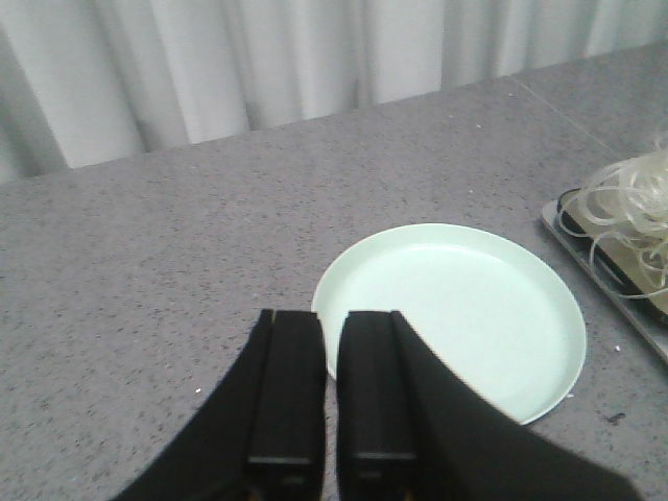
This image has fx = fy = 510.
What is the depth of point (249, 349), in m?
0.096
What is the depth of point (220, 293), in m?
0.413
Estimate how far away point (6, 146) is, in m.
0.570
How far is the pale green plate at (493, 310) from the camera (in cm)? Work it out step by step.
True size ≈ 18.3 cm
Opposite edges: (320, 281), (585, 347)
Size in the image = sqrt((585 - 320)^2 + (347 - 281)^2) = 273 px
Depth = focal length * true size / size in the image = 510 * 18.3 / 273 = 34.2 cm
